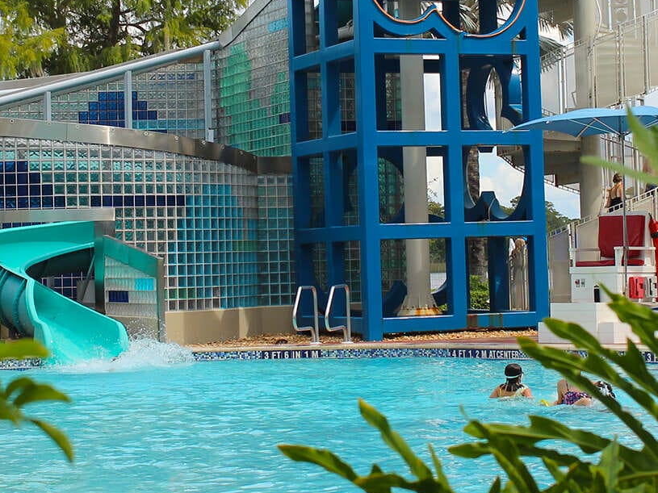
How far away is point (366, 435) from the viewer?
12.8 metres

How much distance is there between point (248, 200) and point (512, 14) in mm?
4835

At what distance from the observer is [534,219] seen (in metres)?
21.7

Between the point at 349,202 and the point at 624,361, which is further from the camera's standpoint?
the point at 349,202

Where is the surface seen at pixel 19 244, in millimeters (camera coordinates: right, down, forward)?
(-3982, -29, 19243)

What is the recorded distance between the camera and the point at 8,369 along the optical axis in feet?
63.9

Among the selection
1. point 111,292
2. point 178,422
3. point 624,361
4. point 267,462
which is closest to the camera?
point 624,361

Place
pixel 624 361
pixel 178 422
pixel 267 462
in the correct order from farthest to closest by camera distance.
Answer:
pixel 178 422, pixel 267 462, pixel 624 361

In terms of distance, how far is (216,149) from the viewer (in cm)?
2168

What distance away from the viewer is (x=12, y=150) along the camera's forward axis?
19880 millimetres

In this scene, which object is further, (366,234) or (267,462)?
(366,234)

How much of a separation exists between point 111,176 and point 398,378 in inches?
216

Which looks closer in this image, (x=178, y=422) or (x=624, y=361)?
(x=624, y=361)

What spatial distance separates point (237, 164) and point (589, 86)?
5680 millimetres

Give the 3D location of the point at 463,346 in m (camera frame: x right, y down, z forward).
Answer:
(1.71, 1.26, 19.17)

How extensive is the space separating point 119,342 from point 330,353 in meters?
2.82

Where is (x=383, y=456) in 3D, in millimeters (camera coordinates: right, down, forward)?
(416, 1603, 11651)

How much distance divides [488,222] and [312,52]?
3560 mm

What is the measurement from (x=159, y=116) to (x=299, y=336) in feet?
18.2

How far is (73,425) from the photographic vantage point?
43.9ft

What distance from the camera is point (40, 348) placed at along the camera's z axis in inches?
140

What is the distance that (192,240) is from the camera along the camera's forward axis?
2138 centimetres

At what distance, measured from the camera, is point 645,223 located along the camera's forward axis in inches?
799
